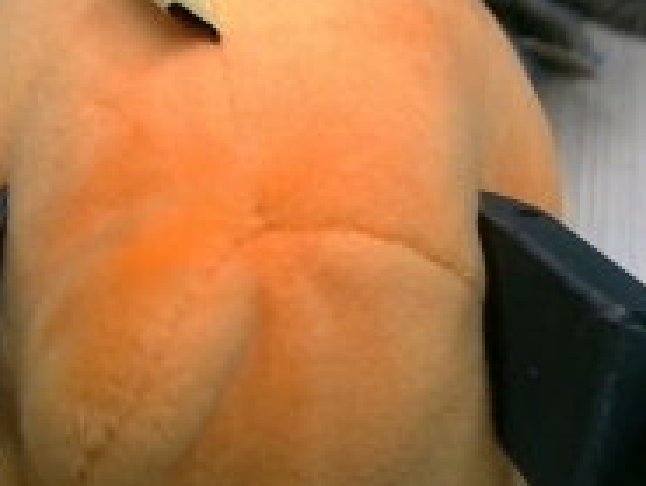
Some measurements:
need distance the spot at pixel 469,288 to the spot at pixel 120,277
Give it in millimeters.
The segment joining the spot at pixel 469,288 and the spot at pixel 120,277 has a length of 38 millimeters.
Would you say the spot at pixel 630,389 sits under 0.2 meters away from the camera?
Yep.
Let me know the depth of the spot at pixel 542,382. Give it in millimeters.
The camera is separated from the spot at pixel 542,382 by 82 millimeters.
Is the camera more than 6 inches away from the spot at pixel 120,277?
Nope.
